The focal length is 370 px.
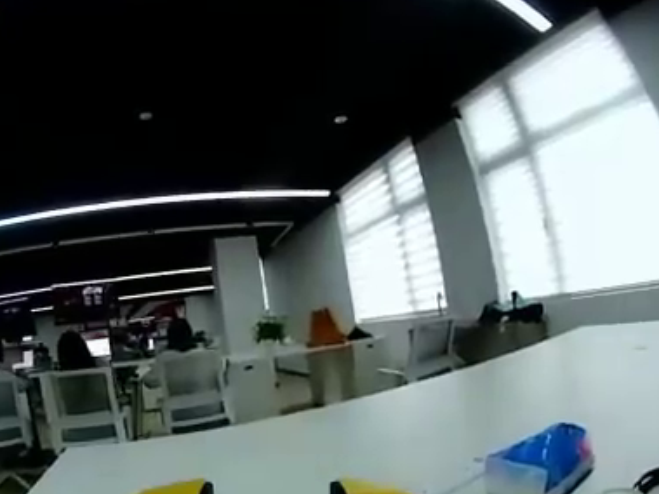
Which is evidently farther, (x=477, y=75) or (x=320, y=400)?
(x=320, y=400)

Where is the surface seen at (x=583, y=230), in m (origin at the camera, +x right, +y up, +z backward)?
(1.857, 0.208, -2.229)

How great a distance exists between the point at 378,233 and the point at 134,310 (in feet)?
11.84

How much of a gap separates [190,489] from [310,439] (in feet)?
2.33

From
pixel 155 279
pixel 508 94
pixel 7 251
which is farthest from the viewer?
pixel 155 279

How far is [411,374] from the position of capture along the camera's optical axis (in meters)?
2.65

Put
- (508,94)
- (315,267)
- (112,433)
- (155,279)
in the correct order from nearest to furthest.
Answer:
(112,433), (508,94), (155,279), (315,267)

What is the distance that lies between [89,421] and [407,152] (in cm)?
415.1

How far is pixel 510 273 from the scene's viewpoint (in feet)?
9.60

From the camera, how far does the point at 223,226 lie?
531.2 centimetres

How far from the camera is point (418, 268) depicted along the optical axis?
4150mm

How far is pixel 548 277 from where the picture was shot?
254.5 cm

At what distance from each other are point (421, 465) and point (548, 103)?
2912 millimetres

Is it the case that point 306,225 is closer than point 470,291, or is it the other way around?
point 470,291

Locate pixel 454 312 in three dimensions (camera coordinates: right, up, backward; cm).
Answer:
(127.8, -61.6, -354.9)

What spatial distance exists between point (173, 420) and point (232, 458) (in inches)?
86.81

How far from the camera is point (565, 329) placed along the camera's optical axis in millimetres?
2292

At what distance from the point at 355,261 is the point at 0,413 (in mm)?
4776

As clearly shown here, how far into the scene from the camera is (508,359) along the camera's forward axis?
125.9cm

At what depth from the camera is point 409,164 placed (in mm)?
4249

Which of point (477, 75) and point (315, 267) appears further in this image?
point (315, 267)

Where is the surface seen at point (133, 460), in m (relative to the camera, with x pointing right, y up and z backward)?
(-0.416, -0.446, -0.609)

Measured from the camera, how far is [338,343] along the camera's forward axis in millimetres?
3771
